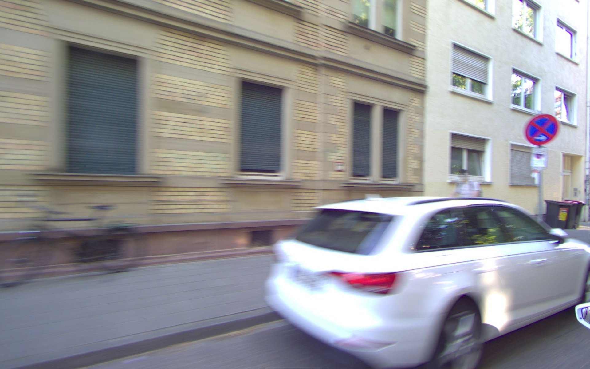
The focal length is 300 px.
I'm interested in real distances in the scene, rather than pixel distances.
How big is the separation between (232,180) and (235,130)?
1.00 meters

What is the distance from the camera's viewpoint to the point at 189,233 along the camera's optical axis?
18.2ft

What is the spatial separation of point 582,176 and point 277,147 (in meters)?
16.4

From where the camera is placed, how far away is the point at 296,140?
670 cm

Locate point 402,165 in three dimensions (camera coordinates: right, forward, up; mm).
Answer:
(2887, 8275, 546)

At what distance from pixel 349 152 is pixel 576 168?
14.2m

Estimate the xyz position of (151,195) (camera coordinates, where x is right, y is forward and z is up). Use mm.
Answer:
(-2520, 5223, -143)

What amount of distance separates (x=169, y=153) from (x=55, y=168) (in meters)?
1.63

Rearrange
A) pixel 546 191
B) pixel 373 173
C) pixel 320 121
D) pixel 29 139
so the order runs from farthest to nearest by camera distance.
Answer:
pixel 546 191 > pixel 373 173 > pixel 320 121 > pixel 29 139

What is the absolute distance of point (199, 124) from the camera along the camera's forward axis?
221 inches

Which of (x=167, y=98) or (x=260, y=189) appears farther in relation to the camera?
(x=260, y=189)

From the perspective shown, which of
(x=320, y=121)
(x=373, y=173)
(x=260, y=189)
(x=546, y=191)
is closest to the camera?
(x=260, y=189)

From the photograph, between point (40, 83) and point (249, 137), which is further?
point (249, 137)

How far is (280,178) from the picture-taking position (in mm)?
6356

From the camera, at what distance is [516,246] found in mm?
2974

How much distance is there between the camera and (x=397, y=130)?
27.4 feet

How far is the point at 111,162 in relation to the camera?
5.04 meters

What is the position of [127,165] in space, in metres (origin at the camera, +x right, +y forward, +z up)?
(-2.92, 5.18, 0.34)

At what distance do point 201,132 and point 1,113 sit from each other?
273cm

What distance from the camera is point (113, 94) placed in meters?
5.02

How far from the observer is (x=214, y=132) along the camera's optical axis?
19.0 ft

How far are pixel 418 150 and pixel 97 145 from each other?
25.2 ft

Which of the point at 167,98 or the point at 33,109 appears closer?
the point at 33,109
